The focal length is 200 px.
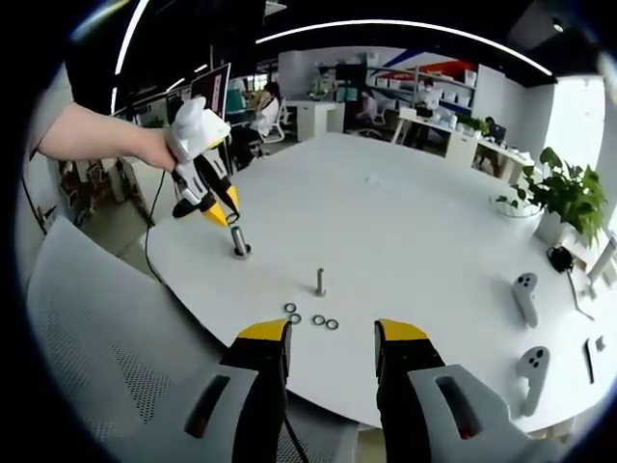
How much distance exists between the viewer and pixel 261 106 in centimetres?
223.6

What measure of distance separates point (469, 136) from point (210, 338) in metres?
3.136

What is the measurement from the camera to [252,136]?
232.9cm

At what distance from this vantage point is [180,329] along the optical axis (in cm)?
24.2

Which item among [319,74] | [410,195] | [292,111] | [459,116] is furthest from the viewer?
[319,74]

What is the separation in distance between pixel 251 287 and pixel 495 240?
0.597 m

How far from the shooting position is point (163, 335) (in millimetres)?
224

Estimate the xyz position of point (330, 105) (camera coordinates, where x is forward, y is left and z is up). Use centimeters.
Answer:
(338.2, -10.4, 242.3)

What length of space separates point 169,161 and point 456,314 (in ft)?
1.640

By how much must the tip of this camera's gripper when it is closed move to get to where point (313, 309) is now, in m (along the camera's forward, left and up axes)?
(0.163, 0.028, -0.060)

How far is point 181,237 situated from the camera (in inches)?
15.98

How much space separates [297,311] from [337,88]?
4.471 m

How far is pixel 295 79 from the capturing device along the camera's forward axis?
463.4cm

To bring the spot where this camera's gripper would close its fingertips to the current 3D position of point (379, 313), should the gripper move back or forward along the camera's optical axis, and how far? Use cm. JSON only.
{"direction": "forward", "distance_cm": 15.5}

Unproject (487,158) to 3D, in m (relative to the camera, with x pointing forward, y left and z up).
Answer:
(2.736, -3.045, 1.374)

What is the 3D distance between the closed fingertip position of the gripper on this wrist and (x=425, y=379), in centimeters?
8.0

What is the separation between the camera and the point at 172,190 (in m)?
1.616

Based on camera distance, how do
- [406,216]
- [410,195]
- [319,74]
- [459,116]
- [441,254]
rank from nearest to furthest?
1. [441,254]
2. [406,216]
3. [410,195]
4. [459,116]
5. [319,74]

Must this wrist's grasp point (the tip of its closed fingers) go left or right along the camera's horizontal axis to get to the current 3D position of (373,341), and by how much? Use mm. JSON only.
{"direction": "right", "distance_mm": 56}

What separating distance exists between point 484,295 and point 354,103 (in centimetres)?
433.6

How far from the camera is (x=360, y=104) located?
365.4cm

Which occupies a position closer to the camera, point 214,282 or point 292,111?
point 214,282

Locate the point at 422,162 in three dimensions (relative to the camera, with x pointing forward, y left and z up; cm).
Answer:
(81.3, -44.4, 31.5)

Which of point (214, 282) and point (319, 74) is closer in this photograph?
point (214, 282)

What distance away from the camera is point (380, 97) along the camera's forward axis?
4.412 m

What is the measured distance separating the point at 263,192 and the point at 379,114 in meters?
4.448

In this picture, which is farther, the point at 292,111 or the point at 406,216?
the point at 292,111
